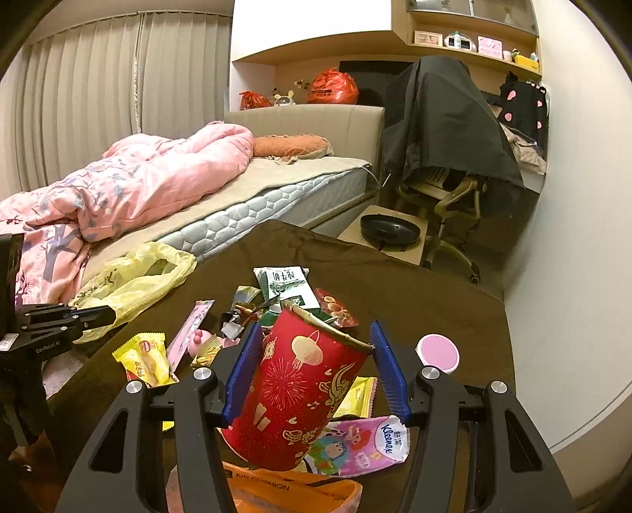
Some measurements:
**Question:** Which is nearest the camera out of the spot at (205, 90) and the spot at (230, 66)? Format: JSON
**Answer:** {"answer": "spot at (230, 66)"}

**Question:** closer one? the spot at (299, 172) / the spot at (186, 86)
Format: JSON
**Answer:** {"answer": "spot at (299, 172)"}

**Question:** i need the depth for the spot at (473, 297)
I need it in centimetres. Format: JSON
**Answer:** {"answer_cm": 37.0}

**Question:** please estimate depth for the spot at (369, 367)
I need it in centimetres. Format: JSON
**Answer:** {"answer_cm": 26.8}

